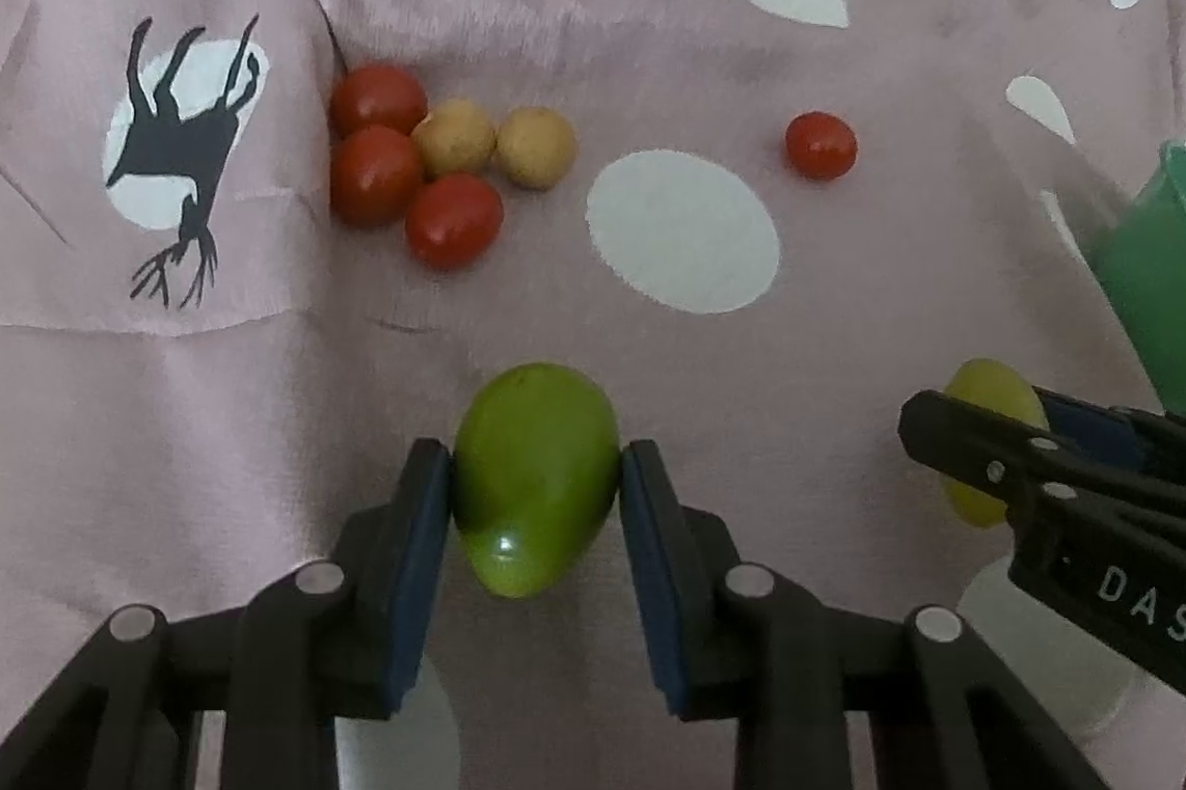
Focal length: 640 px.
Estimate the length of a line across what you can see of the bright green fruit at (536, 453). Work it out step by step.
Actual size ≈ 4.6 cm
Opposite edges: (533, 597), (539, 362)
Size in pixels = √((539 − 533)² + (597 − 362)²) = 235 px
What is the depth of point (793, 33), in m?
0.249
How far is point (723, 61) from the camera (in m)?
0.241
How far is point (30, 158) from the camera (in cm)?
16.9
